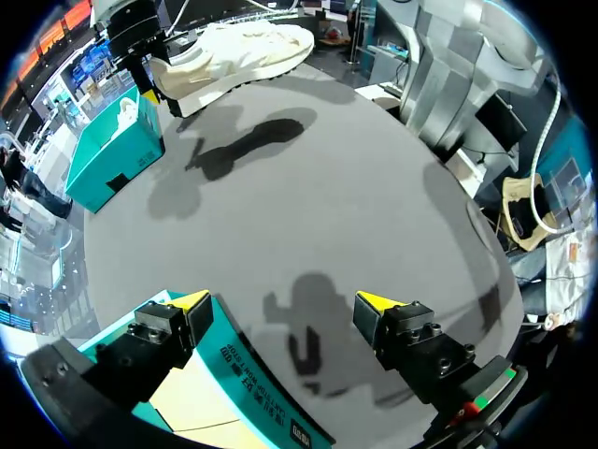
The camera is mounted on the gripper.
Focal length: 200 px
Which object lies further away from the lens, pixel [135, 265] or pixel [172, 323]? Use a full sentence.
Given pixel [135, 265] and pixel [172, 323], the farther one from the lens is pixel [135, 265].

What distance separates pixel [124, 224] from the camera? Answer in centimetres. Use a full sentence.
Pixel [124, 224] lies at roughly 35.3 centimetres from the camera.

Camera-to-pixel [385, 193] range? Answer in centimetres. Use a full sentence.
The distance between the lens and pixel [385, 193] is 36.6 centimetres.

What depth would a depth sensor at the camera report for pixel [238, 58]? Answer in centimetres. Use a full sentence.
Judging by eye, pixel [238, 58] is 20.8 centimetres from the camera.

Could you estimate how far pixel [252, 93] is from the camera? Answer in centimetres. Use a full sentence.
The camera's distance to pixel [252, 93] comes out to 51.3 centimetres.

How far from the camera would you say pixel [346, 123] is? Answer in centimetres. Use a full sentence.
Pixel [346, 123] is at a depth of 44.5 centimetres.

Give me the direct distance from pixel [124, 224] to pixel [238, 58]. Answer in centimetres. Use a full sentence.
The distance separating pixel [124, 224] and pixel [238, 58] is roughly 43.5 centimetres.

